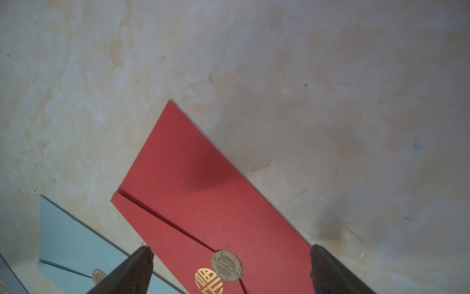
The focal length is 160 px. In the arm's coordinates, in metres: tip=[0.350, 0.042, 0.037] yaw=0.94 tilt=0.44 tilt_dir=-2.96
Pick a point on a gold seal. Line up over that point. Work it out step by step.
Gold seal: at (226, 262)
Going straight down, the gripper lands at: (244, 225)
Error right in the image ≈ -0.014 m
Error up in the image ≈ -0.032 m
Image right, in the arm's axes = (cos(yaw), sin(yaw)) = (cos(0.94), sin(0.94)) = (0.590, 0.808)
Image up, in the arm's axes = (-sin(yaw), cos(yaw)) = (-0.808, 0.590)
Move = error right × image right + error up × image up = -0.014 × (0.590, 0.808) + (-0.032) × (-0.808, 0.590) = (0.018, -0.030) m
New position = tip + move = (0.350, 0.042) + (0.018, -0.030) = (0.368, 0.012) m
Length of the move = √(0.018² + (-0.030)²) = 0.035 m
Lined up already (within 0.02 m)? 0.035 ≥ 0.02, so no
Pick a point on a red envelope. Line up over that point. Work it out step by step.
Red envelope: at (191, 205)
Going straight down, the gripper lands at: (244, 225)
Error right in the image ≈ -0.042 m
Error up in the image ≈ 0.008 m
Image right, in the arm's axes = (cos(yaw), sin(yaw)) = (cos(0.94), sin(0.94)) = (0.590, 0.808)
Image up, in the arm's axes = (-sin(yaw), cos(yaw)) = (-0.808, 0.590)
Move = error right × image right + error up × image up = -0.042 × (0.590, 0.808) + 0.008 × (-0.808, 0.590) = (-0.031, -0.029) m
New position = tip + move = (0.350, 0.042) + (-0.031, -0.029) = (0.319, 0.013) m
Length of the move = √((-0.031)² + (-0.029)²) = 0.042 m
Lined up already (within 0.02 m)? 0.042 ≥ 0.02, so no
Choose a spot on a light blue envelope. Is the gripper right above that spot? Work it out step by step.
Light blue envelope: at (74, 251)
Going straight down, the gripper lands at: (244, 225)
Error right in the image ≈ -0.201 m
Error up in the image ≈ -0.070 m
Image right, in the arm's axes = (cos(yaw), sin(yaw)) = (cos(0.94), sin(0.94)) = (0.590, 0.808)
Image up, in the arm's axes = (-sin(yaw), cos(yaw)) = (-0.808, 0.590)
Move = error right × image right + error up × image up = -0.201 × (0.590, 0.808) + (-0.070) × (-0.808, 0.590) = (-0.062, -0.204) m
New position = tip + move = (0.350, 0.042) + (-0.062, -0.204) = (0.288, -0.162) m
Length of the move = √((-0.062)² + (-0.204)²) = 0.213 m
Lined up (within 0.02 m)? 0.213 ≥ 0.02, so no
